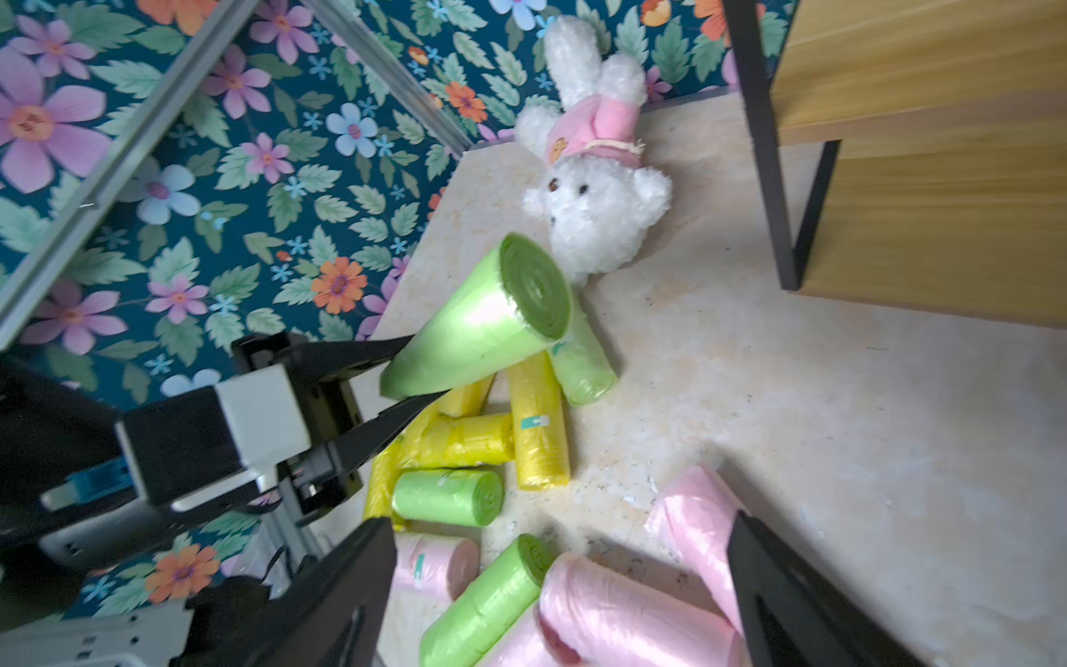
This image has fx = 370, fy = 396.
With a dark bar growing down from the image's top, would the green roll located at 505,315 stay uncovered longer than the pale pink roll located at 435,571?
no
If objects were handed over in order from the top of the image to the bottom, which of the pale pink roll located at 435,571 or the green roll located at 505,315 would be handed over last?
the pale pink roll
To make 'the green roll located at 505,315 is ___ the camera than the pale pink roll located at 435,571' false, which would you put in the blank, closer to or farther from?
farther from
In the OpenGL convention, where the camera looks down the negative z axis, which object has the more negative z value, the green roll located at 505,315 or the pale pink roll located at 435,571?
the pale pink roll
